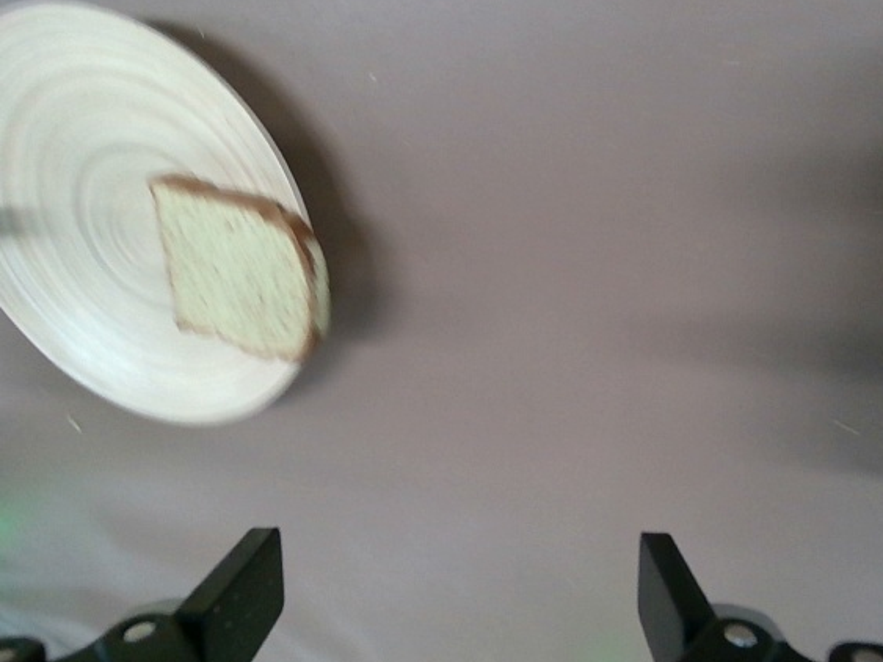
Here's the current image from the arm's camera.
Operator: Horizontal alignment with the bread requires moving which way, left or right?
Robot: left
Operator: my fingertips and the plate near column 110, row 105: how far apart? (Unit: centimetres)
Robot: ~41.0 cm
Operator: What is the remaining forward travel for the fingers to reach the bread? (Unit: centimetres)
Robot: ~26.9 cm
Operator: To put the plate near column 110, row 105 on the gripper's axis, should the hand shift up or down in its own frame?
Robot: up
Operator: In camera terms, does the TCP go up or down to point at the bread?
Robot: up
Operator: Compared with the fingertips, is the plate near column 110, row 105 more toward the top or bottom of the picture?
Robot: top
